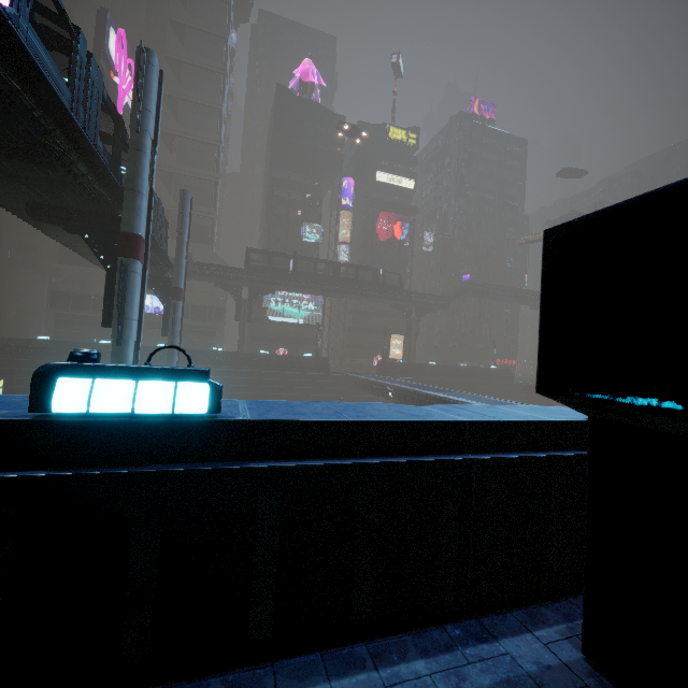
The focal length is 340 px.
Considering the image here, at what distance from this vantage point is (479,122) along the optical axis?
2758 inches

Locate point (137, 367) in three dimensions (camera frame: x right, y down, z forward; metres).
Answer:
(-1.64, 0.18, 2.73)

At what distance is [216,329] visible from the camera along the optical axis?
5606 centimetres

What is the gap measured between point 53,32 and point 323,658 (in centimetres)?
1813

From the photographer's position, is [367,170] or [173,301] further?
[367,170]

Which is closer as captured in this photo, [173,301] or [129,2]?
[173,301]

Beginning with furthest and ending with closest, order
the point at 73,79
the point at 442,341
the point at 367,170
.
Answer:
the point at 442,341 → the point at 367,170 → the point at 73,79

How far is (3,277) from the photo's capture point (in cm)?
4925

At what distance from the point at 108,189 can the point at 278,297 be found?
40273 mm

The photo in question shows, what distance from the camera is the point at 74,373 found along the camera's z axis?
2602mm

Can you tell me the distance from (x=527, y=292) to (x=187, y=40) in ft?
226

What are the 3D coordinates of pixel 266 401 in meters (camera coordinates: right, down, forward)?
(-0.93, 0.68, 4.09)

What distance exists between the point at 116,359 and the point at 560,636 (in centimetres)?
1609

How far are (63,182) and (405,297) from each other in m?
43.1

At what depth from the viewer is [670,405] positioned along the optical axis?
208cm

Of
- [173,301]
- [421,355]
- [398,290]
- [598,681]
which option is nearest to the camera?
[598,681]

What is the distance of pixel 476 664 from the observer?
3006 mm

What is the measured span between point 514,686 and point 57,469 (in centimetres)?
399

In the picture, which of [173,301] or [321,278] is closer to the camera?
[173,301]

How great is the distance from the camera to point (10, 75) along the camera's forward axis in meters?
7.98

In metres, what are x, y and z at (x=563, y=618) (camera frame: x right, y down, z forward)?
(2.32, 2.90, 3.63)

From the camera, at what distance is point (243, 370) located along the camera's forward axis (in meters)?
42.8

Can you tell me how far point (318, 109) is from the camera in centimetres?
5712
